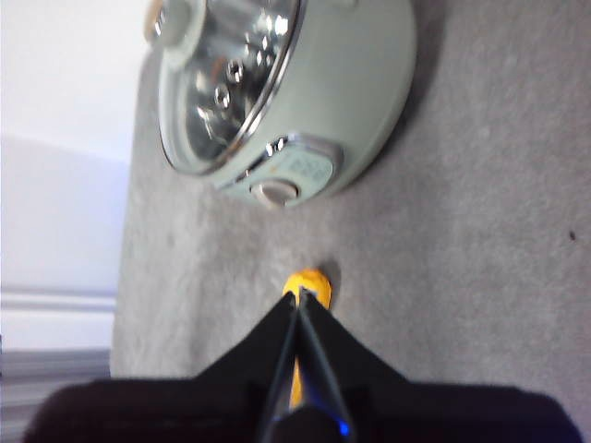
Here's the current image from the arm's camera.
**Question:** depth from camera for the pot seen at (361,92)
Measure in cm. Roughly is fine. Just the number.
**Answer:** 31

**Question:** Which is closer to the camera if you compare point (104,324) and point (390,197)?
**Answer:** point (390,197)

**Question:** how about point (411,101), is it farther than 10 cm from the camera
Answer yes or no.
**Answer:** Yes

**Question:** Estimate depth: point (57,208). Measure in cm. Roughly is fine. Just the number.
**Answer:** 125

**Question:** how far away is point (411,101) from the pot seen at (361,92)
Measure in cm. Roughly is fine. Just the number.
**Answer:** 7

**Question:** Could you estimate how far point (27,141) is from the camera, in cm? Roughly is fine. Just the number.
**Answer:** 117

**Question:** I'd like the distance from the camera to point (195,19). Measure in cm. Roughly is fine. Just the number.
**Answer:** 31

**Question:** Depth reading at point (257,353), in cm? Roughly is fine. Just the number.
**Answer:** 9

